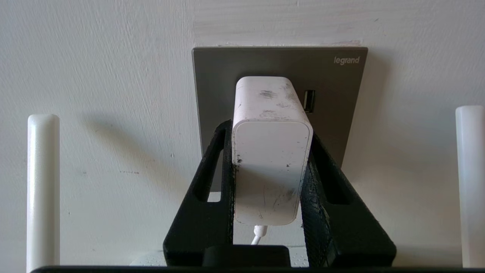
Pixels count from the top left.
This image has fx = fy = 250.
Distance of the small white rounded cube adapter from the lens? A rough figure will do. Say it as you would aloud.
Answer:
four inches
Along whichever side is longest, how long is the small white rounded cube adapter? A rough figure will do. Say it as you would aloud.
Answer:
three inches
